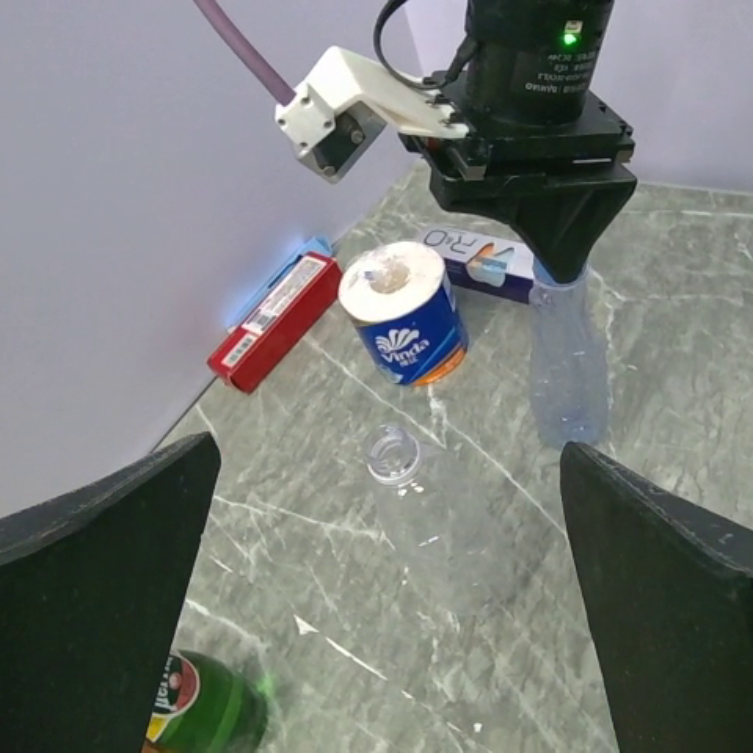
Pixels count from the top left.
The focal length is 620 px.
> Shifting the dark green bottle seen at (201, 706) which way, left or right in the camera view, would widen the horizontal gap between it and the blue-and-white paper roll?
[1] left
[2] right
1
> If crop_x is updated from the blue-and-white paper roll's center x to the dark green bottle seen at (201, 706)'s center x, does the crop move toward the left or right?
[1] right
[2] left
2
